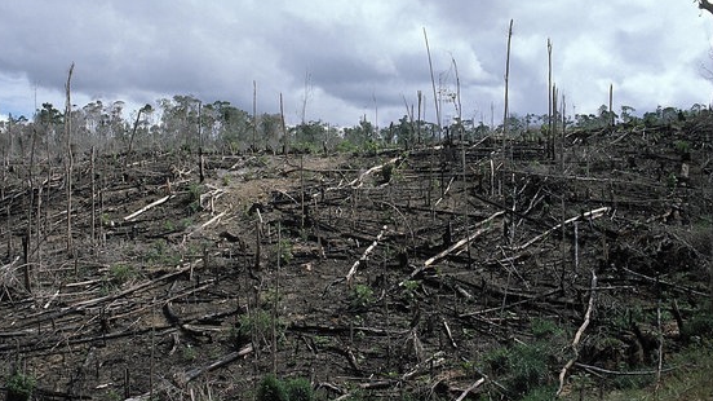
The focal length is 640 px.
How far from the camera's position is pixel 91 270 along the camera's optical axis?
11427mm

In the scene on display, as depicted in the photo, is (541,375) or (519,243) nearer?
(541,375)

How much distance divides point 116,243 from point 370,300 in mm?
5732

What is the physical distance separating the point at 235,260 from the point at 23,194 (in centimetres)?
735

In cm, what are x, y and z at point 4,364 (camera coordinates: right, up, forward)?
(-442, -205, 803)

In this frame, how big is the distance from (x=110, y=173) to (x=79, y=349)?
9.43 m

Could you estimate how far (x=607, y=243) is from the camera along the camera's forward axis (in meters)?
12.1

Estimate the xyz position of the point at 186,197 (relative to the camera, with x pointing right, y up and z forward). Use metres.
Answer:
(-4.00, 0.08, 15.04)

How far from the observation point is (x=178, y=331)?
907 cm

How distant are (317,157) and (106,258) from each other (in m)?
8.48

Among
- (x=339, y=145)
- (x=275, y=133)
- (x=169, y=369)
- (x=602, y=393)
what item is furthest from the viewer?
(x=275, y=133)

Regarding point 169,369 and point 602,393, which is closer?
point 602,393

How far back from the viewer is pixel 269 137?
2625 centimetres

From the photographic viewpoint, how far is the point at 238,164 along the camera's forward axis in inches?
701

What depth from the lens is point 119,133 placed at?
1016 inches

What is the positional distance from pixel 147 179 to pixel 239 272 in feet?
22.6

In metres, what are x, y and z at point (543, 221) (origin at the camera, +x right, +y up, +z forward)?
(3.74, -0.42, 13.09)

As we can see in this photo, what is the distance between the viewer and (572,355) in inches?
308

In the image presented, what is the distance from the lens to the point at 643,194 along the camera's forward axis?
47.8ft

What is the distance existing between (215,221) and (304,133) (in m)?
16.4

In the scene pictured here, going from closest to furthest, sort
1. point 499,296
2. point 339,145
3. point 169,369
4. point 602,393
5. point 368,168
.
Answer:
1. point 602,393
2. point 169,369
3. point 499,296
4. point 368,168
5. point 339,145

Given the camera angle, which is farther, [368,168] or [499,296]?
[368,168]

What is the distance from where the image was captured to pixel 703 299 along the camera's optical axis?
985 cm
